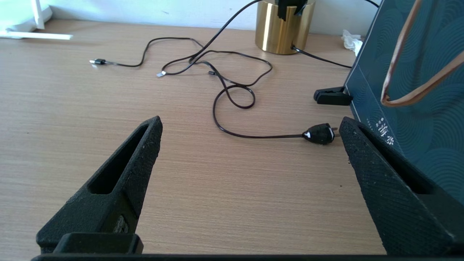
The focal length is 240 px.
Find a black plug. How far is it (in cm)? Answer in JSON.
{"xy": [319, 134], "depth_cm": 35.3}
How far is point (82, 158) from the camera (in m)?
0.336
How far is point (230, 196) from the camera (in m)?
0.304
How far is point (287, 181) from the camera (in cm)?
32.0
